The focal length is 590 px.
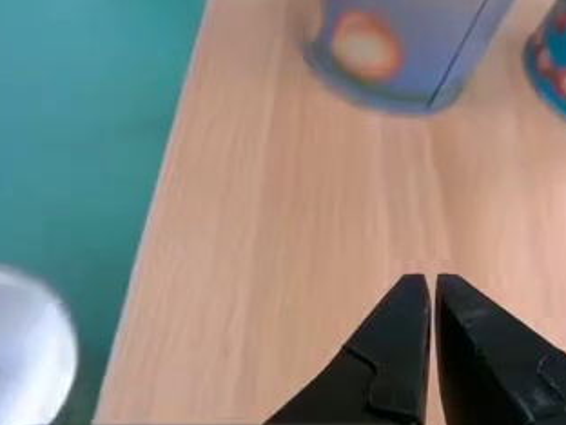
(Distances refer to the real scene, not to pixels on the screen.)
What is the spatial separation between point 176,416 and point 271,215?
2.44 inches

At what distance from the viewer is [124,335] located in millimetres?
156

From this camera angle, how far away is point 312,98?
207mm

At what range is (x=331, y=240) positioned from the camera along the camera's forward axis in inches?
7.02

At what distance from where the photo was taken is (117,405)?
147 mm

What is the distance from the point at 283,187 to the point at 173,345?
0.190 ft

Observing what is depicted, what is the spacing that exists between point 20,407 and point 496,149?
0.176m

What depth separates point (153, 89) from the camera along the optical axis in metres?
0.389

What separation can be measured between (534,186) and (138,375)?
0.143 m

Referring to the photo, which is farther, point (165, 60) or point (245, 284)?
point (165, 60)

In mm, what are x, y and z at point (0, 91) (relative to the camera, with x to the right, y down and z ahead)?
(-160, -70, 372)

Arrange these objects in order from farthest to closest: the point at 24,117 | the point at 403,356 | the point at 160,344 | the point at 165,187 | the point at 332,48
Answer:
the point at 24,117 > the point at 332,48 > the point at 165,187 > the point at 160,344 > the point at 403,356

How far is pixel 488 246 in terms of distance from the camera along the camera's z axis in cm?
18.5

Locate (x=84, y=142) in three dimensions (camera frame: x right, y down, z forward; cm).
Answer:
(-11.1, -4.0, 36.1)

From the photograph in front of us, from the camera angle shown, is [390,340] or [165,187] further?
[165,187]

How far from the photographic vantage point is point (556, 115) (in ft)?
0.730

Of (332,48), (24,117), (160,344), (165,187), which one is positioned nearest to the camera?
(160,344)

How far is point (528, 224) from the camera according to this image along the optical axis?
19.2cm

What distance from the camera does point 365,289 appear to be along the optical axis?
0.171 meters

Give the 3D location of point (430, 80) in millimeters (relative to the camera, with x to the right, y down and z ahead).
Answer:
(51, -45, 198)

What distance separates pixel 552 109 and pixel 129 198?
0.229 metres

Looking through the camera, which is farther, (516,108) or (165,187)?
(516,108)

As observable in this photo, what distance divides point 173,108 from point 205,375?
25.8 centimetres
